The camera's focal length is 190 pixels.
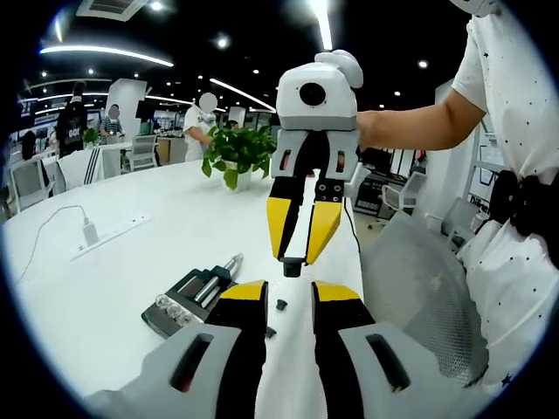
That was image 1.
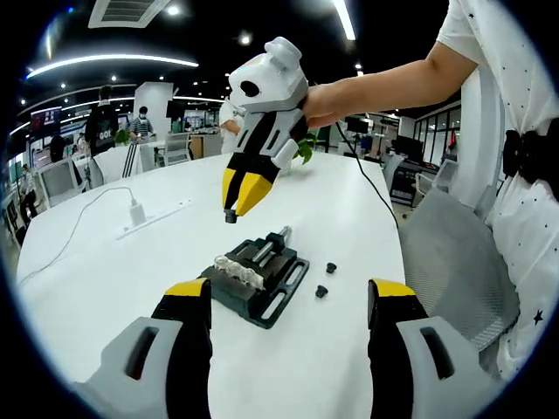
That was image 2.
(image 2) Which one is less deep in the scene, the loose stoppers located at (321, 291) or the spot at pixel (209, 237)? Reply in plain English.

Of the spot at pixel (209, 237) and the loose stoppers located at (321, 291), the one nearer the lens is the loose stoppers located at (321, 291).

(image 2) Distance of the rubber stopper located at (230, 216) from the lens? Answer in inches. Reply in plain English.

Relative to the camera, the rubber stopper located at (230, 216) sits at a depth of 7.8 inches.

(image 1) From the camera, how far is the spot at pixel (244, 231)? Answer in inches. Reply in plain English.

The spot at pixel (244, 231) is at a depth of 19.4 inches.

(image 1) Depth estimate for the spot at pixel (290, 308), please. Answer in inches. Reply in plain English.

The z-distance from the camera to the spot at pixel (290, 308) is 10.8 inches.

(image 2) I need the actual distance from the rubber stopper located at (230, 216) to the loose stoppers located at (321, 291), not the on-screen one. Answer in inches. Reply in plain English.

Taking depth into account, the rubber stopper located at (230, 216) and the loose stoppers located at (321, 291) are 6.7 inches apart.

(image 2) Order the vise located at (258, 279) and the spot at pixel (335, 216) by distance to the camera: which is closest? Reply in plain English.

Of the spot at pixel (335, 216) and the vise located at (258, 279), the one nearer the lens is the vise located at (258, 279).

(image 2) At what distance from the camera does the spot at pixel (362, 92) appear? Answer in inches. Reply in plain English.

Seen from the camera, the spot at pixel (362, 92) lies at a depth of 7.7 inches.

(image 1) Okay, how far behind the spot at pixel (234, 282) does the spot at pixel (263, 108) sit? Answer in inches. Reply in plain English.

The range offset of the spot at pixel (263, 108) beyond the spot at pixel (234, 282) is 201.0 inches.

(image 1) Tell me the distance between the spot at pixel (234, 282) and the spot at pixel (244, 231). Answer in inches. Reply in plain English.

The spot at pixel (234, 282) and the spot at pixel (244, 231) sit about 8.8 inches from each other.

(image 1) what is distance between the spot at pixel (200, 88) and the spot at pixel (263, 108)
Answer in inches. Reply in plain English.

The segment joining the spot at pixel (200, 88) and the spot at pixel (263, 108) has a length of 88.0 inches.

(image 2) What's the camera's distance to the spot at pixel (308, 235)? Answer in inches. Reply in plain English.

From where the picture was taken, the spot at pixel (308, 235) is about 16.5 inches away.

